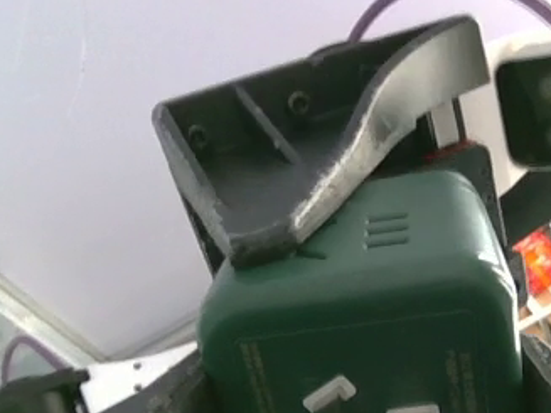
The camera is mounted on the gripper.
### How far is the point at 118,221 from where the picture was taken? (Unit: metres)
I'd estimate 0.798 m.

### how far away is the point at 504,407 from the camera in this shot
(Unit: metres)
It's about 0.113 m away.

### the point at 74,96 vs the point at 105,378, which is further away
The point at 74,96 is more distant.

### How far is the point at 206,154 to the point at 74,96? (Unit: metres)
Straight line: 0.559 m.

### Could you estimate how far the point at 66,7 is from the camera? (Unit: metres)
0.653 m or so.

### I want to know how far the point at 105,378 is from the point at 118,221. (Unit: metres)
The distance is about 0.325 m.

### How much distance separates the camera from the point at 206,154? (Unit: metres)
0.180 m or so.

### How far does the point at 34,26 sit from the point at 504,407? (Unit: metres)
approx 0.632 m

